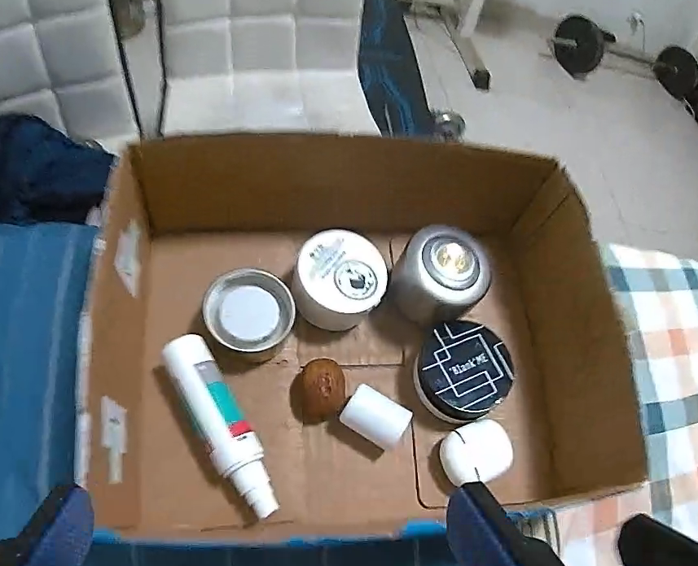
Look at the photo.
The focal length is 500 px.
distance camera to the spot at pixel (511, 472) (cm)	35.0
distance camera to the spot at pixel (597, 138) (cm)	177.9
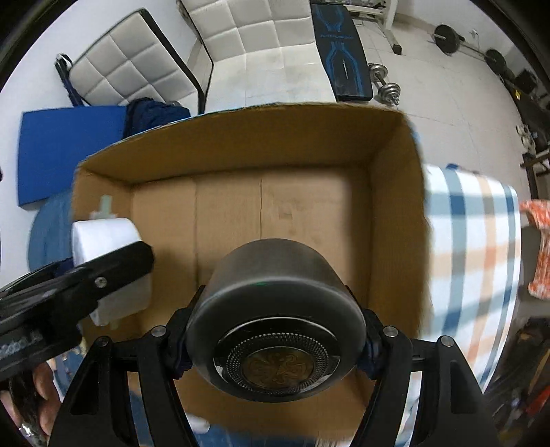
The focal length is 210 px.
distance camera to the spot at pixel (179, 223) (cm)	24.1
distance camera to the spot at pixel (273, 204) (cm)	22.2
